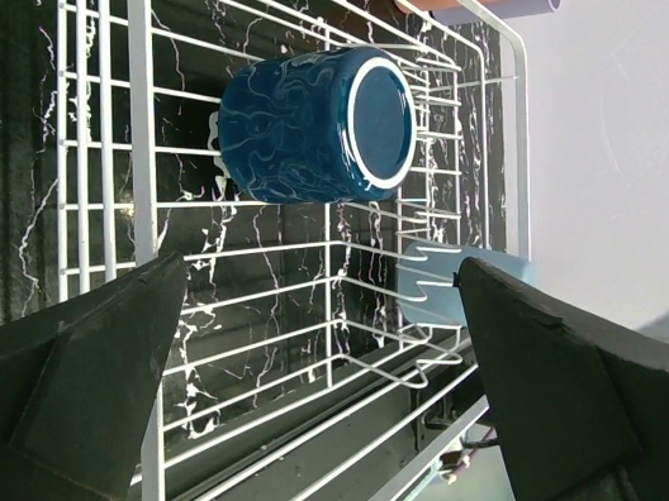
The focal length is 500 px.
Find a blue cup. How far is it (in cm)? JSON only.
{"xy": [318, 127], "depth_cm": 24.7}
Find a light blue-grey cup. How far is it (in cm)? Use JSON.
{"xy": [442, 310], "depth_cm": 42.5}
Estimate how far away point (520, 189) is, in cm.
46.4
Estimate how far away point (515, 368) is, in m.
0.108
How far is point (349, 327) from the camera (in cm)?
42.6
